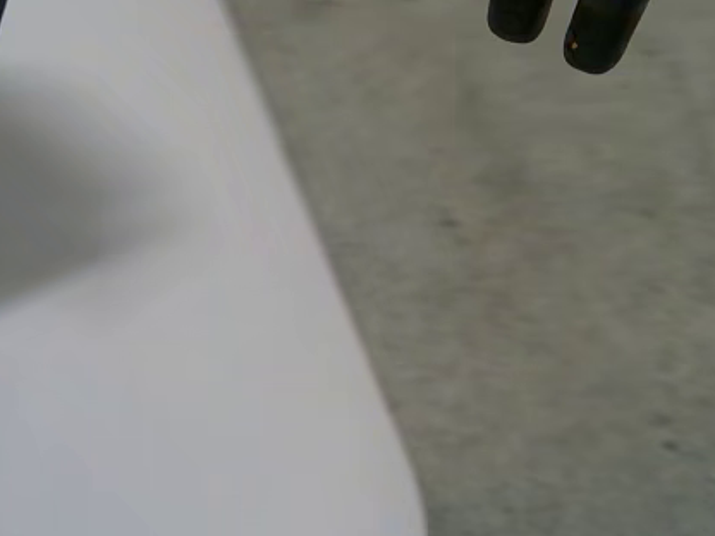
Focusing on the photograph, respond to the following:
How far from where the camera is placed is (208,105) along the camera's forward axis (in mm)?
443

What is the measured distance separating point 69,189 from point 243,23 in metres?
0.321

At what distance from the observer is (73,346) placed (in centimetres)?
23.0

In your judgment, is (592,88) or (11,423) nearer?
(11,423)

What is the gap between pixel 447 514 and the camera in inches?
24.42

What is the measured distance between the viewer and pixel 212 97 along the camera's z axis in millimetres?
454

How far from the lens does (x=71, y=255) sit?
0.247 m

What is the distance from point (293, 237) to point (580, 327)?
0.241m

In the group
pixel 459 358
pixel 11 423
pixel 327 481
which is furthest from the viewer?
pixel 459 358

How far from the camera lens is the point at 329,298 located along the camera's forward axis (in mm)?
549

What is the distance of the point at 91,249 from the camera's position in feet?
0.858

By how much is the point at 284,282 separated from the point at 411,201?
142 mm

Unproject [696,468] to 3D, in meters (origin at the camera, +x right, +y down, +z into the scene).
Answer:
(0.272, 0.160, 0.573)

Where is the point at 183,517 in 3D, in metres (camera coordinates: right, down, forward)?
(-0.067, 0.096, 0.263)

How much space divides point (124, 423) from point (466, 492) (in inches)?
16.98

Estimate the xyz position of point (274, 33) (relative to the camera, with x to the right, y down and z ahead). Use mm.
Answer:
(-67, -190, 534)

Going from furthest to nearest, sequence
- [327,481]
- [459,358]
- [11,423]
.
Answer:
1. [459,358]
2. [327,481]
3. [11,423]

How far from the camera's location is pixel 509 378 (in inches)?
22.77

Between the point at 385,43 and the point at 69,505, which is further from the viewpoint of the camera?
the point at 385,43

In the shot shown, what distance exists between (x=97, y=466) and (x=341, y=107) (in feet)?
1.248

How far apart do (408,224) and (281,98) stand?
5.76 inches

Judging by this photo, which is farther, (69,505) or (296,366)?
(296,366)

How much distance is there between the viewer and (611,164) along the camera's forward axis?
521mm
